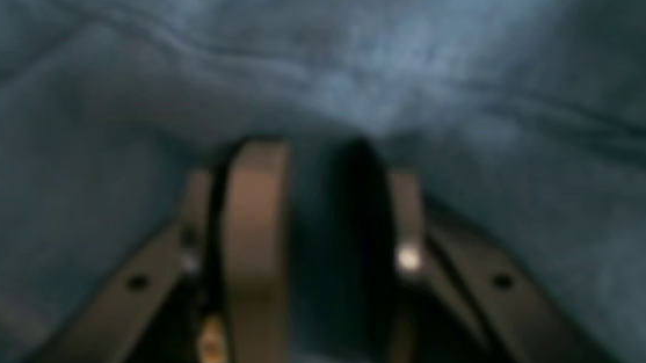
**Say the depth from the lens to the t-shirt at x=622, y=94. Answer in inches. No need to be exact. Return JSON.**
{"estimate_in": 4}

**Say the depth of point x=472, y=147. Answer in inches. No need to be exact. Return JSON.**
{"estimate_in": 4}

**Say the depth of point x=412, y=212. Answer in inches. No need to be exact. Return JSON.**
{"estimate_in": 4}

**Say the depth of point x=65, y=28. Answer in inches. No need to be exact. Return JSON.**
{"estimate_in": 5}

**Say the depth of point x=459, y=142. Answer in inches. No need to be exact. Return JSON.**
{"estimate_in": 4}

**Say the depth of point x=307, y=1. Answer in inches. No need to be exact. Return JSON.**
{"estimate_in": 5}

